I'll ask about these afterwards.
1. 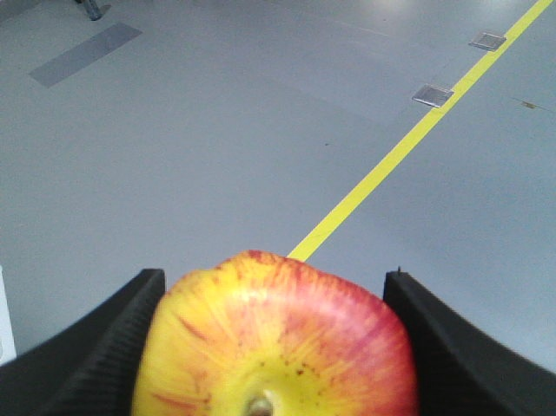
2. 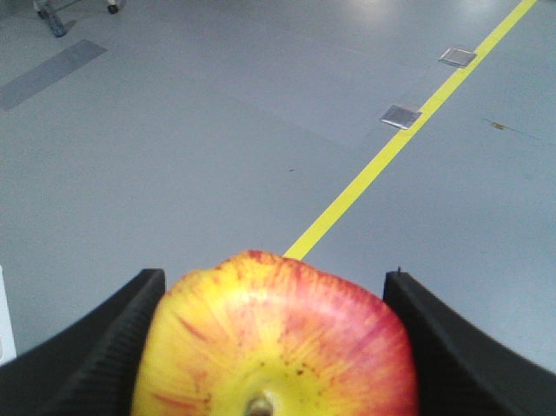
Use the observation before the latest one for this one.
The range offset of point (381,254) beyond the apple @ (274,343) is 1.16 m.
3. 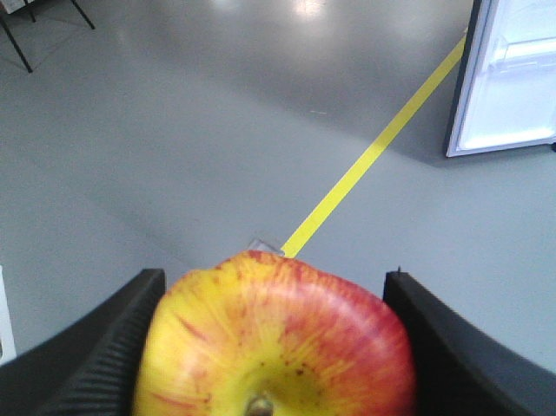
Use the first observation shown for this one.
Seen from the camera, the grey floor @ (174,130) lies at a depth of 1.78 m.
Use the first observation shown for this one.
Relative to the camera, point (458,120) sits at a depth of 1.58 m.
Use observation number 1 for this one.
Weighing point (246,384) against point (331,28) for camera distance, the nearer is point (246,384).
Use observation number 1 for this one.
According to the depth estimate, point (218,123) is 1.77 m from the camera.
